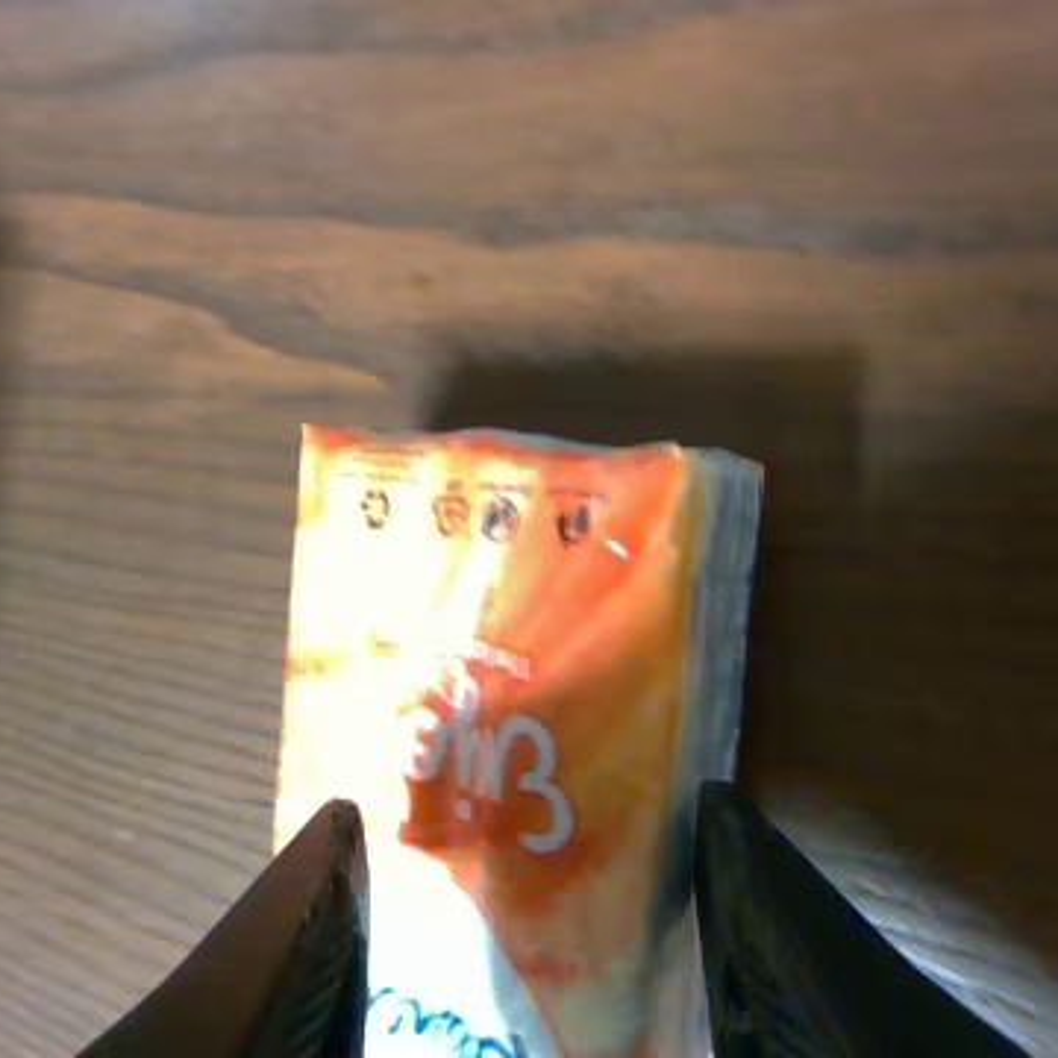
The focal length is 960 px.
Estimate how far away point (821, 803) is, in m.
0.107
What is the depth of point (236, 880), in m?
0.149
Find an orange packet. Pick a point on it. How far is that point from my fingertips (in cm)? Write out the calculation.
Where the fingertips would meet: at (506, 875), depth ≈ 9.5 cm
Orange packet: at (527, 562), depth ≈ 8.9 cm
Ahead = object depth − fingertip depth = 8.9 − 9.5 = -0.6 cm
Right of the fingertips ≈ 0.2 cm
Down from the fingertips ≈ -3.1 cm
Straight-line distance = √(ahead² + right² + down²) = √((-0.6)² + 0.2² + (-3.1)²) = 3.2 cm
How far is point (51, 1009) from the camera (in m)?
0.171
